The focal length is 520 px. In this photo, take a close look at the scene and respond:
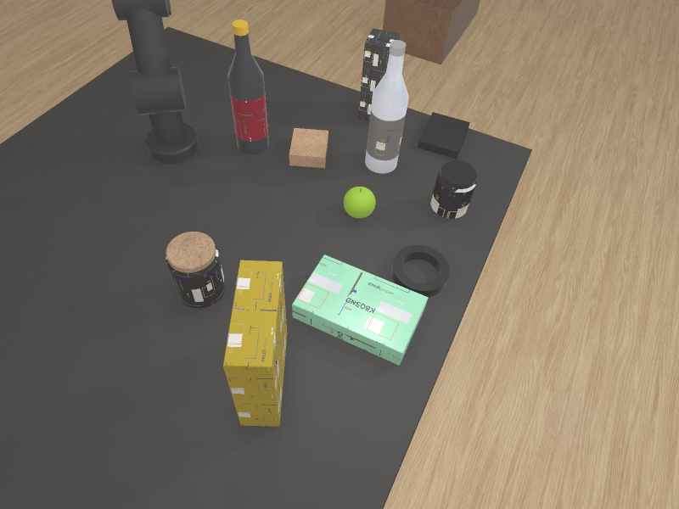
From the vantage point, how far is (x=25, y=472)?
30.47 inches

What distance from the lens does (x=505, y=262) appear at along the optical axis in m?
1.995

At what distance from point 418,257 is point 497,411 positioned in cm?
82.7

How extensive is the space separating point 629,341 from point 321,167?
1.313 meters

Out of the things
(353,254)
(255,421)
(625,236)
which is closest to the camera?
(255,421)

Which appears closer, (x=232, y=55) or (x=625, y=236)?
(x=232, y=55)

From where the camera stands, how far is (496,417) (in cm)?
161.5

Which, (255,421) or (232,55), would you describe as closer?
(255,421)

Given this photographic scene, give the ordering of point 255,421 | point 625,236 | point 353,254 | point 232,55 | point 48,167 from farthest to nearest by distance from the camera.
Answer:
1. point 625,236
2. point 232,55
3. point 48,167
4. point 353,254
5. point 255,421

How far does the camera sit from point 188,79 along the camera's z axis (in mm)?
1397

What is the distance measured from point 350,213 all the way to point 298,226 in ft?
0.370

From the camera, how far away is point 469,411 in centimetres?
162.2

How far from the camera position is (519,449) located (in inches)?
61.34

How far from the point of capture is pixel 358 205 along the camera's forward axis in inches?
42.11

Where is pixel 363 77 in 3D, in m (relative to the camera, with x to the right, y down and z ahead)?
(0.058, -0.421, 1.232)

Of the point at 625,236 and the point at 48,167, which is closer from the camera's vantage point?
the point at 48,167

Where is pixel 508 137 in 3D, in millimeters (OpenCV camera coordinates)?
(805, -559, 2462)

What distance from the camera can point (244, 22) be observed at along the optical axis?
101.4cm

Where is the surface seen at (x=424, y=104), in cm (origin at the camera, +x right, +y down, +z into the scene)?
(42.6, -74.9, 258.7)

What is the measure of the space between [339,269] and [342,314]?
98 millimetres

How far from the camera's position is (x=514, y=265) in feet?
6.518

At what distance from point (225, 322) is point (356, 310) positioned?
24.2 centimetres

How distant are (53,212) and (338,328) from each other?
2.167ft
